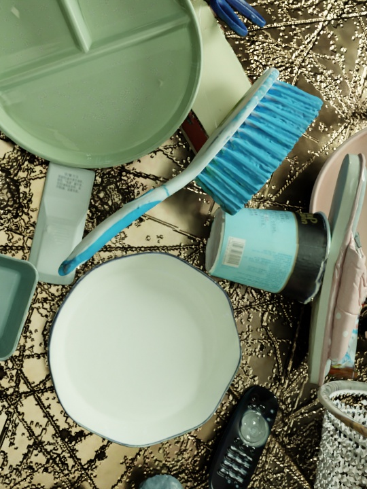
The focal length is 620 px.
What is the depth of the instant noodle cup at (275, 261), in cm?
71.0
